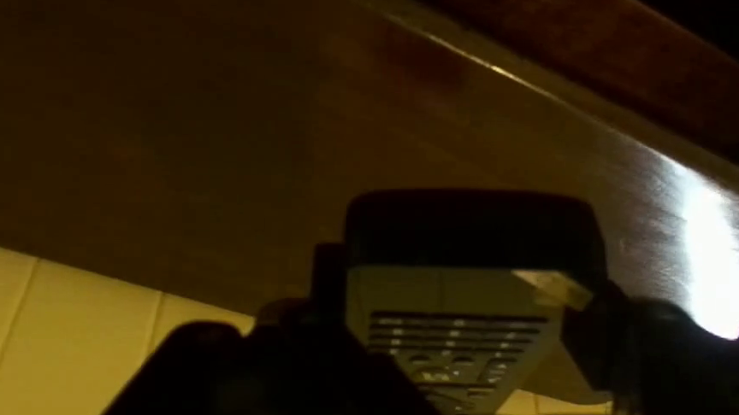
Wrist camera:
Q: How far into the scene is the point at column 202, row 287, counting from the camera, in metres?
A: roughly 0.40 metres
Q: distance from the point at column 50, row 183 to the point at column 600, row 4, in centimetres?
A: roughly 30 centimetres
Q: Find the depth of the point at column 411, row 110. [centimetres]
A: roughly 25 centimetres
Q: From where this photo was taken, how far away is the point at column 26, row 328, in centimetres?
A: roughly 37 centimetres
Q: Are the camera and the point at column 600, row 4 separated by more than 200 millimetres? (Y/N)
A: Y
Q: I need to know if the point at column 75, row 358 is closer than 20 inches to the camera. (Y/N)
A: Y
